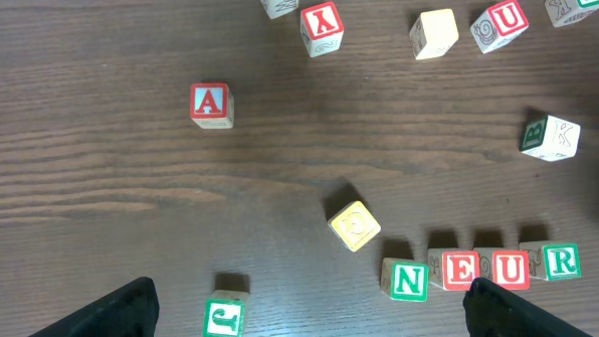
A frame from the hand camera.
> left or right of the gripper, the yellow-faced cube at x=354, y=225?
Right, no doubt.
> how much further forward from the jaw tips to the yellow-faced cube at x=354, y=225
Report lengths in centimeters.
14.8 cm from the fingertips.
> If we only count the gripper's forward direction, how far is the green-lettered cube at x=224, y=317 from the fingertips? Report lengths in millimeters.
106 mm or so.
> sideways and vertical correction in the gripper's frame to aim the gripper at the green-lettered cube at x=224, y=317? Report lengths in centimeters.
You'd move 6.4 cm to the left and 12.9 cm down.
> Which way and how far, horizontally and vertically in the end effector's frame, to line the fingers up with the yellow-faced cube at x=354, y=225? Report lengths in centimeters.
The alignment correction needed for the yellow-faced cube at x=354, y=225 in the gripper's own frame is 3.6 cm to the right and 7.4 cm down.
